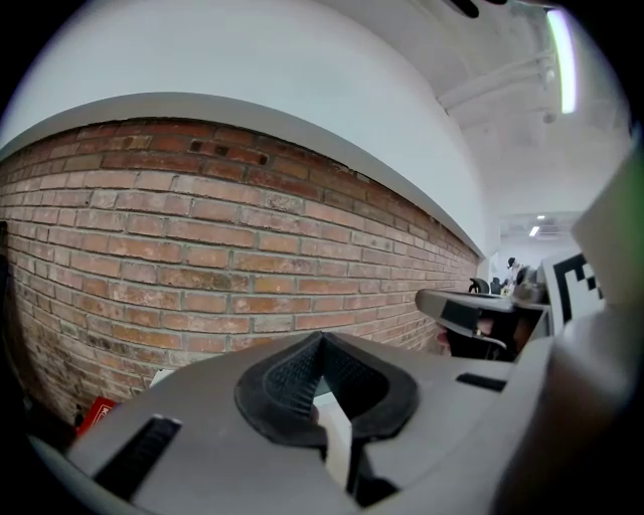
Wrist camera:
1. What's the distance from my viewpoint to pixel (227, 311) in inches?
13.9 inches.
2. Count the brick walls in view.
There is one brick wall.
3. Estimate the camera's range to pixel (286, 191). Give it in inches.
16.4 inches.
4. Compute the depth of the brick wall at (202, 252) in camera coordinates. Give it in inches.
12.7 inches.
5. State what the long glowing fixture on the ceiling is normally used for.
It is used to light up the room.
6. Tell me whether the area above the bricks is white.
Yes, it's white.
